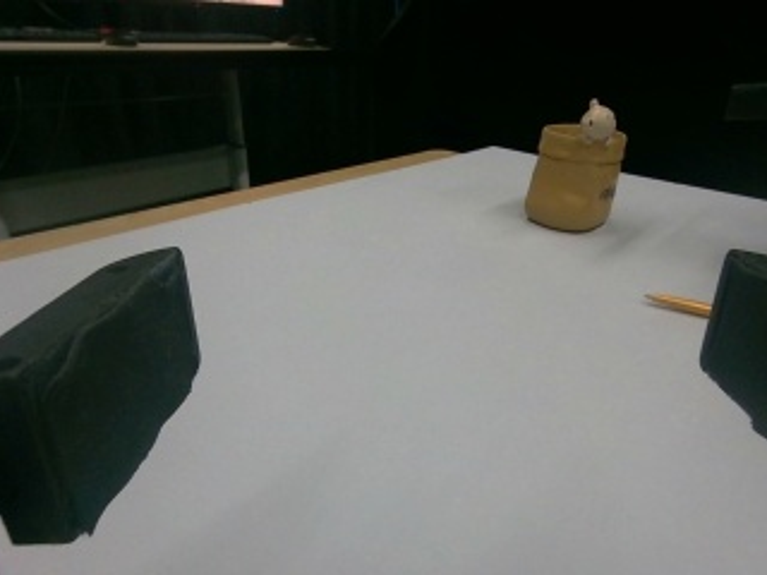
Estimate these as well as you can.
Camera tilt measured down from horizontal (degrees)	26
